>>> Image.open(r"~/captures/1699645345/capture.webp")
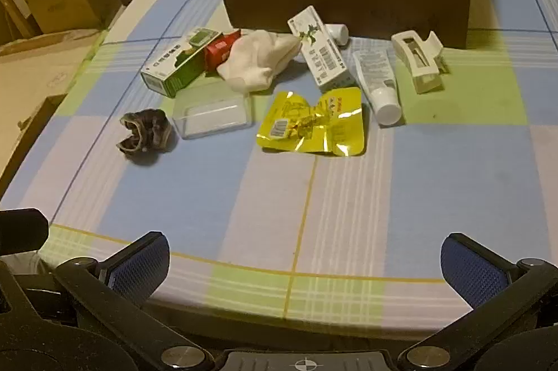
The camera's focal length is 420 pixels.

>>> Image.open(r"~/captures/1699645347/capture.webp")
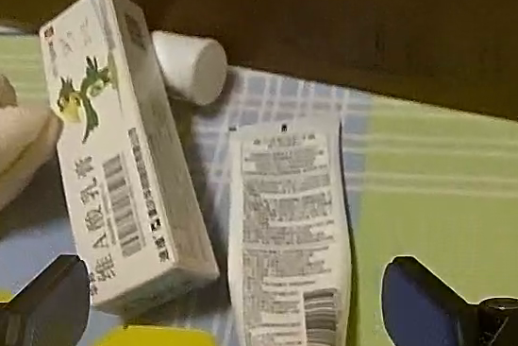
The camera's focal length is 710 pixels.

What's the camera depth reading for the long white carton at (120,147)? 246 mm.
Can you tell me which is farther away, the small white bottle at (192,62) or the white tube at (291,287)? The small white bottle.
